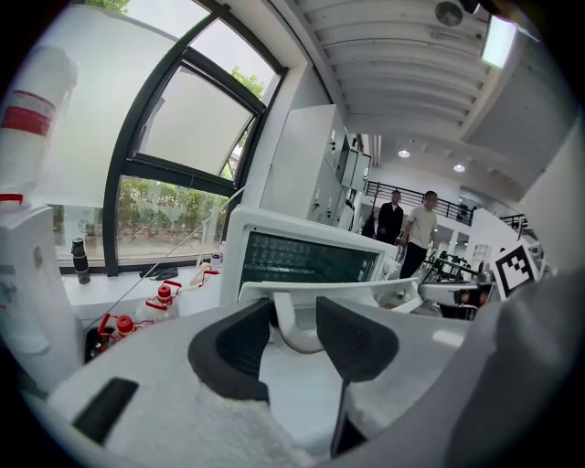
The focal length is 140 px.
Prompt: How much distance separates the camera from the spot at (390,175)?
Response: ~567.5 centimetres

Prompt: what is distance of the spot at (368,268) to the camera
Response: ~33.0 centimetres

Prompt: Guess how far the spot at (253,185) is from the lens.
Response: ~110.2 centimetres

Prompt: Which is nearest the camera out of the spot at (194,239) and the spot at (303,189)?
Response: the spot at (303,189)

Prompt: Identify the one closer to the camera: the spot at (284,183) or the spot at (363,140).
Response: the spot at (284,183)

